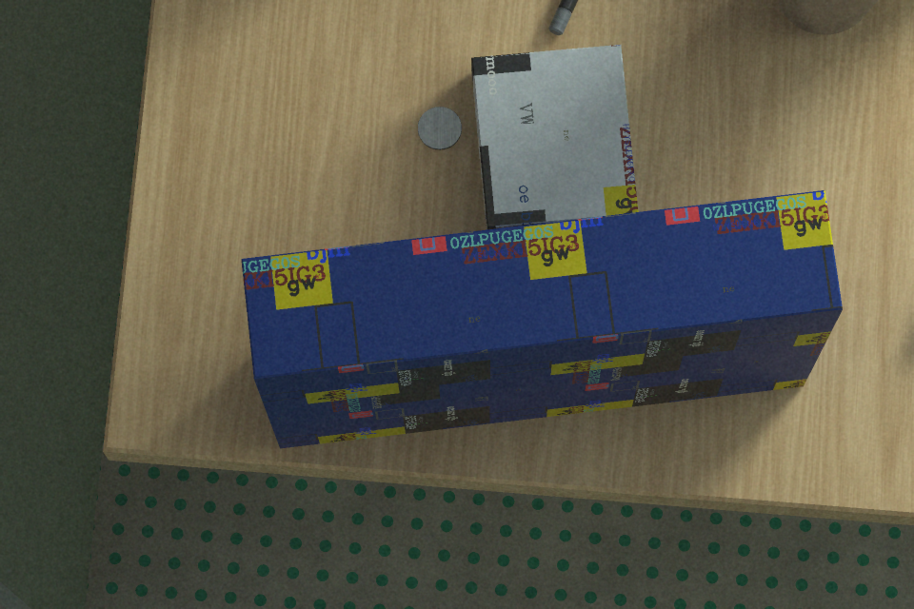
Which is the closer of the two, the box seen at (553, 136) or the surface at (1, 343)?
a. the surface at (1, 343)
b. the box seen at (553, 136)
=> b.
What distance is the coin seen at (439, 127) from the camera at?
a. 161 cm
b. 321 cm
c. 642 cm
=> a.
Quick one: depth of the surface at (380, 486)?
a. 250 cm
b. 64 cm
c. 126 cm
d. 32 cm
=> a.
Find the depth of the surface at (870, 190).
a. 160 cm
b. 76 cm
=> a.
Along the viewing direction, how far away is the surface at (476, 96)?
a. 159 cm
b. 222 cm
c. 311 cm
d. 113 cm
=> a.
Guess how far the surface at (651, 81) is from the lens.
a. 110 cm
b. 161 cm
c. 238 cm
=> b.
